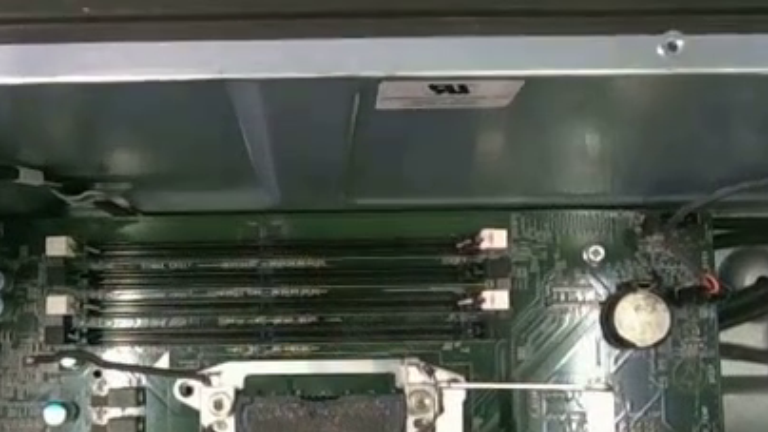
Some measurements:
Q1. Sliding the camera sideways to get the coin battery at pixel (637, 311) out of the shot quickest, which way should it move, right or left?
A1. Left.

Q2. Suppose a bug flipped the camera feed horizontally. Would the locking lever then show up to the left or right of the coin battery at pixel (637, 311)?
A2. Right.

